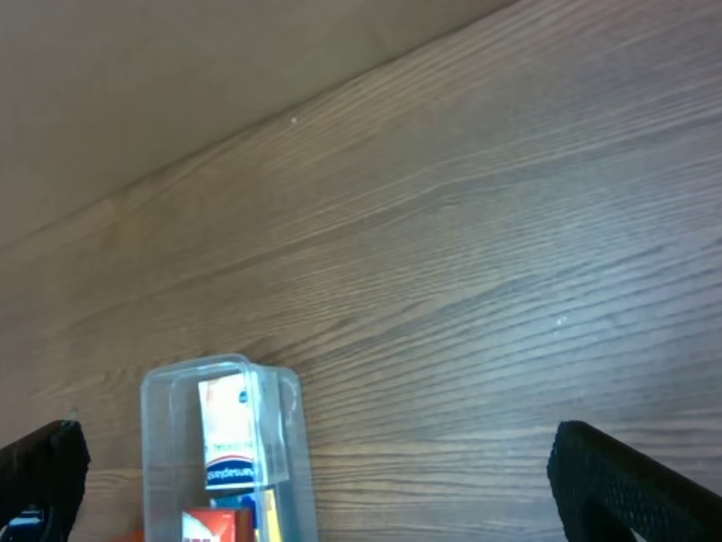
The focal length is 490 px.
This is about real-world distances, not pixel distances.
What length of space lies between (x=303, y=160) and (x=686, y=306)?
0.38m

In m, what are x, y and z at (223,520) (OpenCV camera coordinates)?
(-0.125, 0.226, 0.432)

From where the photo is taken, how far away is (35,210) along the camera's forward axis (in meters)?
0.68

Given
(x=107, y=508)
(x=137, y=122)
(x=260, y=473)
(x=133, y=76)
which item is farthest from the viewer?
(x=107, y=508)

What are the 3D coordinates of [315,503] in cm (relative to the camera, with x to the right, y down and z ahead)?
(-4.5, 22.5, 46.9)

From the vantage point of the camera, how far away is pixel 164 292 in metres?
0.60

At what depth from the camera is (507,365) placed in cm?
42.1

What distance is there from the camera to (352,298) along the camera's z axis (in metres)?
0.49

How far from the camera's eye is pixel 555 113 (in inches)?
17.37

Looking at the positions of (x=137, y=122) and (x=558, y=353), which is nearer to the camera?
(x=558, y=353)

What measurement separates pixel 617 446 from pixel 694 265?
14.25 inches

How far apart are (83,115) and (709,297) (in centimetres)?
60.3

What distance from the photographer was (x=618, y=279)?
40.0 cm

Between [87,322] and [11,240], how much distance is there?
261 mm

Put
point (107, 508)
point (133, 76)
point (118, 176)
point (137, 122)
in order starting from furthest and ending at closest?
point (118, 176) > point (107, 508) > point (137, 122) > point (133, 76)

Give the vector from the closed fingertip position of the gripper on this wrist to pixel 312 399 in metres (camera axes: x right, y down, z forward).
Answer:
(-0.040, 0.095, 0.395)

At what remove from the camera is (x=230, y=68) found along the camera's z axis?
487 millimetres

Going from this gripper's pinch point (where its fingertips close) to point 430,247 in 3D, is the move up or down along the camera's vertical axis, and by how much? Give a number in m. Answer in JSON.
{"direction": "up", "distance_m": 0.056}

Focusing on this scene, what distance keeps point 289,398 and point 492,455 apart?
0.650ft

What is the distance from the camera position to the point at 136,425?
58.2cm

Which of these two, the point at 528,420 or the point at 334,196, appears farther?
the point at 334,196

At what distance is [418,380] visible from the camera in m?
0.45

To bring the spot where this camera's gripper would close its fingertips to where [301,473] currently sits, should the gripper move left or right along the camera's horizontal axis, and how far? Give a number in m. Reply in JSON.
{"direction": "left", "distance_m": 0.049}

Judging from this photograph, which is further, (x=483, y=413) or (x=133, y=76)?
(x=133, y=76)

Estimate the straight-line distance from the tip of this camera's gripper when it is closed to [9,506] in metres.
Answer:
0.05

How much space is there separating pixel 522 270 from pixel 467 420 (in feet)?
0.45

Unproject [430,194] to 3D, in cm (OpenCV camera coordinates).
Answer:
(6.5, -7.3, 47.5)
